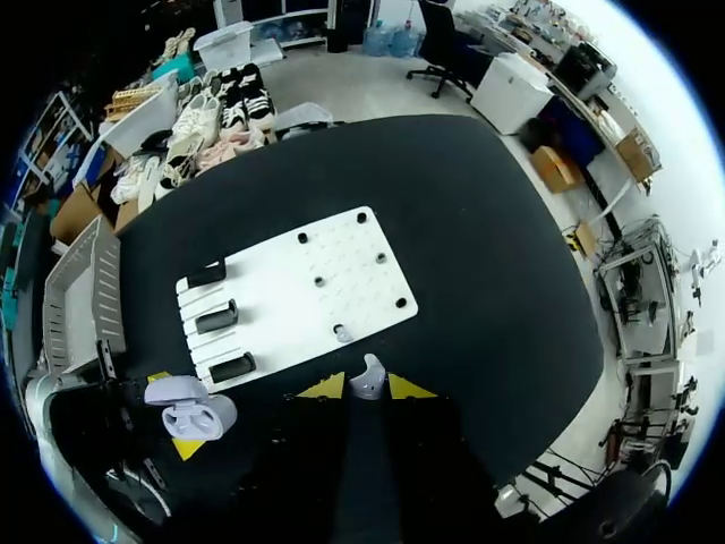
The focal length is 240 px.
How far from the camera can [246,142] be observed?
1.795ft

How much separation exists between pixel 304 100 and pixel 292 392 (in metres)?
1.964

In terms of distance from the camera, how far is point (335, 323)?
0.902ft

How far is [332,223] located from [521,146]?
224.6cm

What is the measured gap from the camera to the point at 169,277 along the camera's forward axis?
26.7cm

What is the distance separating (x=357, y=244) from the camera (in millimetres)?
301

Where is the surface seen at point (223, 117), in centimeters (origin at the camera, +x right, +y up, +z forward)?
(-50.7, 59.1, 57.4)

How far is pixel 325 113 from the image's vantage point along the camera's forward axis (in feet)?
4.296

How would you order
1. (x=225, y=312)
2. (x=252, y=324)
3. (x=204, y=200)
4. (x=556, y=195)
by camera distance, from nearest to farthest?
(x=225, y=312)
(x=252, y=324)
(x=204, y=200)
(x=556, y=195)

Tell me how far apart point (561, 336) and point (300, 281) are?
0.441m

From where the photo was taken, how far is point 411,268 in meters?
0.309

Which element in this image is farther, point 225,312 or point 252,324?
point 252,324

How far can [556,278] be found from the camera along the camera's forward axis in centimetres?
34.2

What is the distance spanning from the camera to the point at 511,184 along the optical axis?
1.244 feet

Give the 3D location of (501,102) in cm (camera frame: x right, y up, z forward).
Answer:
(109.2, 148.7, 129.4)

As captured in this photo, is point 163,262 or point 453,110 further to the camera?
point 453,110

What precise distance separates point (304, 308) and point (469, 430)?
0.279 metres
